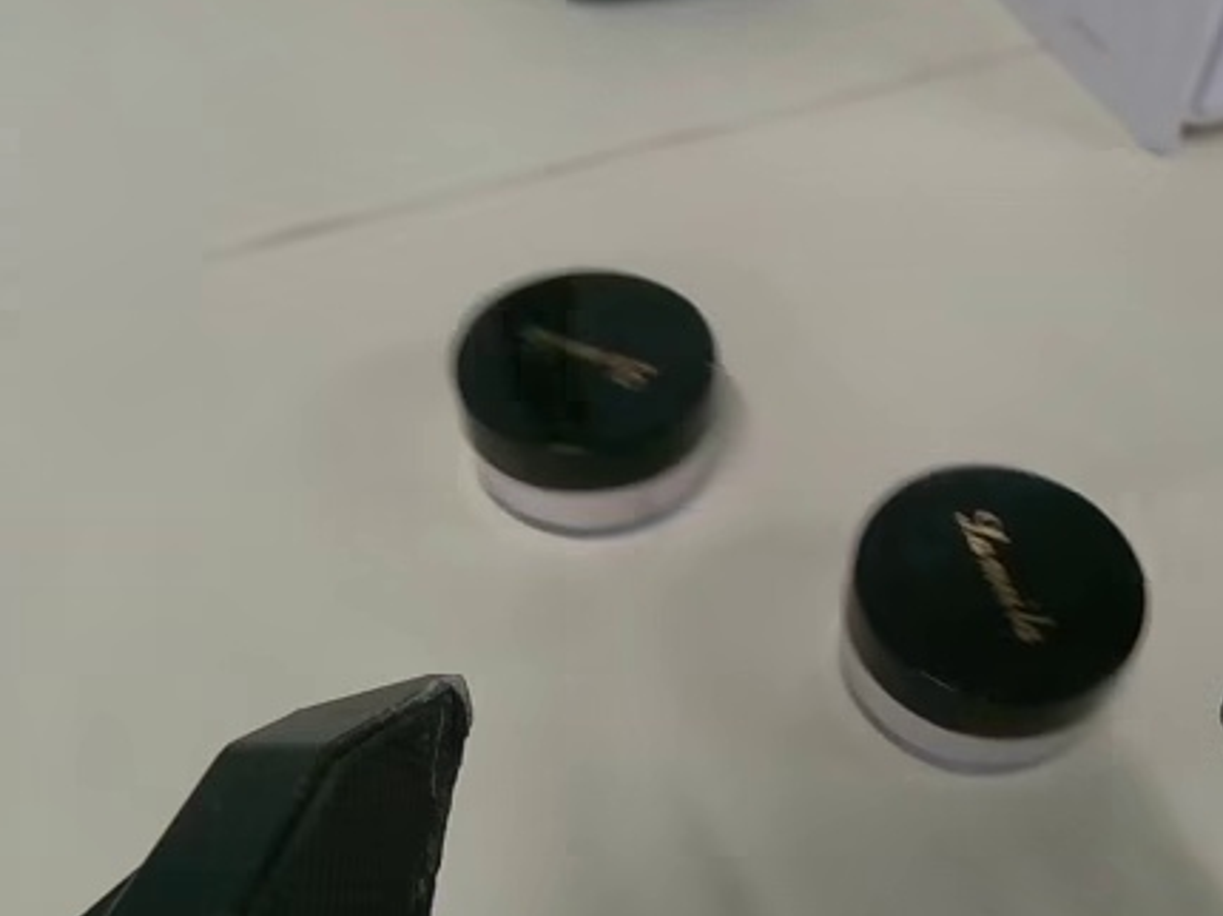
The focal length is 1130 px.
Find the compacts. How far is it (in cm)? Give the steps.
Position in the image: (988, 604)
Edge pixels: (853, 595), (1145, 612)
Size in pixels = sqrt((1145 - 853)**2 + (612 - 595)**2) = 292 px
Real size ~ 5.1 cm
Depth = focal length * real size / size in pixels = 1130 * 5.1 / 292 = 19.7 cm
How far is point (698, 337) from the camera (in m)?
0.231
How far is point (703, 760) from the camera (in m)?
0.204
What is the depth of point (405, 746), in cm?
8.6
